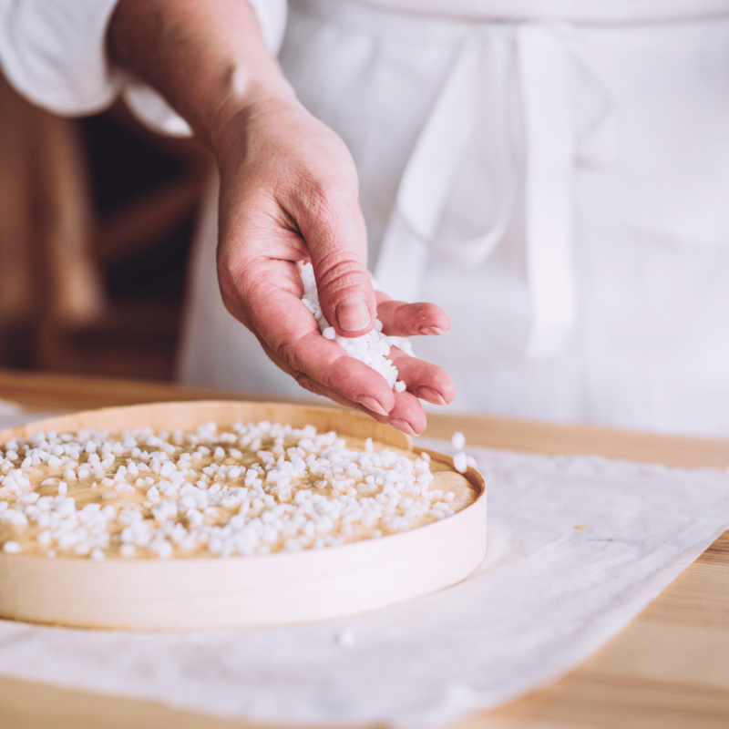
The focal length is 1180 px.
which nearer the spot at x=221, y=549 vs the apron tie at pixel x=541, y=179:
spot at x=221, y=549
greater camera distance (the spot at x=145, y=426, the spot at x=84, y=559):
spot at x=145, y=426
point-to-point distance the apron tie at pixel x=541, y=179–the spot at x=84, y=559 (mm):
383
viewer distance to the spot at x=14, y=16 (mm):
742
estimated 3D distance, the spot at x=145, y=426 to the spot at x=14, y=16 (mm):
302
